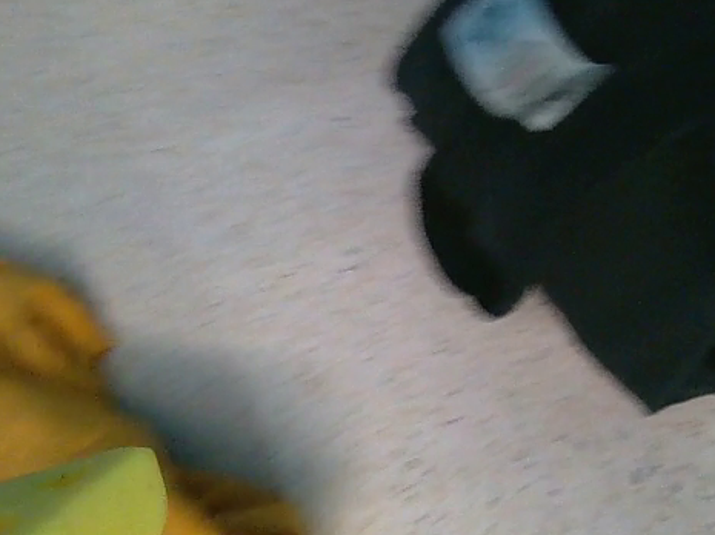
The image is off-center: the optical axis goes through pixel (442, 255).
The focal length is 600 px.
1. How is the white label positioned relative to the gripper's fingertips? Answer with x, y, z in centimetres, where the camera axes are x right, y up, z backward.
1.8, 9.0, -7.3
